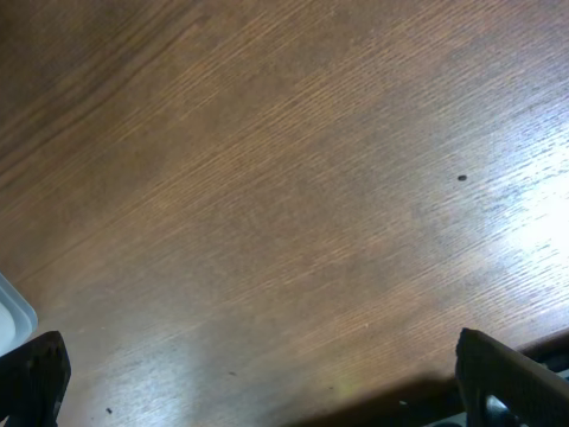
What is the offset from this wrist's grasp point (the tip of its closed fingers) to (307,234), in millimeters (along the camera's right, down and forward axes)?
(24, -20, 181)

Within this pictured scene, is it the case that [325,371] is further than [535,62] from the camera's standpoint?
Yes

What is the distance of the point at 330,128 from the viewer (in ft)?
0.825

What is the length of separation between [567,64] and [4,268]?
42.6 centimetres

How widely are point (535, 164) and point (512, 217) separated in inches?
1.41

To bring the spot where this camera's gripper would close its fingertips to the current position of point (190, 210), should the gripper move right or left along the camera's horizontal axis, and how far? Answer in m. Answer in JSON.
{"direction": "left", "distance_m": 0.061}

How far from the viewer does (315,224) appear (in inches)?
10.74

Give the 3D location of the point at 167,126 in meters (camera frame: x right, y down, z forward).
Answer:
(-0.080, -0.060, 0.258)

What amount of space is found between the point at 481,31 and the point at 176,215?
0.741 feet

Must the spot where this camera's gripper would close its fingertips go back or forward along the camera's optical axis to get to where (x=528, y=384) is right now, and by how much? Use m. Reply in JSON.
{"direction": "back", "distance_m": 0.024}

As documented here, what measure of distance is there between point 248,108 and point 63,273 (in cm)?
20.4

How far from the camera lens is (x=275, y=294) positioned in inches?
11.51

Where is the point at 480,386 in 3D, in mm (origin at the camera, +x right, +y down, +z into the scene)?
(41, 36, 84)

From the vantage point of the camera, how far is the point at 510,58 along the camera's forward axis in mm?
232

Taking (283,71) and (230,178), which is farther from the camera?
(230,178)

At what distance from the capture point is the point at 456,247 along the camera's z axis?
270 mm

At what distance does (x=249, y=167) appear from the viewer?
26.3 centimetres

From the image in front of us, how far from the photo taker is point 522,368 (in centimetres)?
7.4

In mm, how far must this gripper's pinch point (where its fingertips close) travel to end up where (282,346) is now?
224

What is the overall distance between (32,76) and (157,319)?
0.204m

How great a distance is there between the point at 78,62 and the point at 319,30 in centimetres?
16.1

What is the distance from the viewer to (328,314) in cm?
29.4

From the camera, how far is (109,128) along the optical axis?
0.859 feet

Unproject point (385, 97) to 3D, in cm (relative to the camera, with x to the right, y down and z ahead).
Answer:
(6.2, -7.2, 24.3)

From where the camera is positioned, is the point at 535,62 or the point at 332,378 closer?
the point at 535,62
